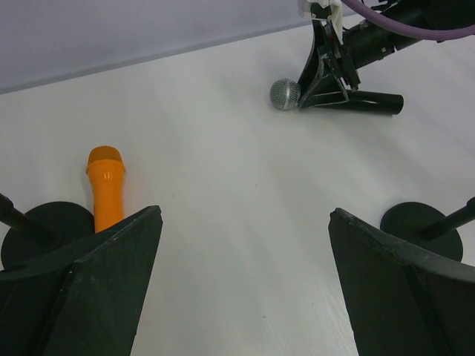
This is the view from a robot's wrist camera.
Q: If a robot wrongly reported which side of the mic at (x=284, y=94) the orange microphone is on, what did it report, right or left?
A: right
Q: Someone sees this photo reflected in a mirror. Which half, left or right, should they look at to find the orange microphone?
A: right
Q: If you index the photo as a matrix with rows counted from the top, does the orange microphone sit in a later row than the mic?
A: yes
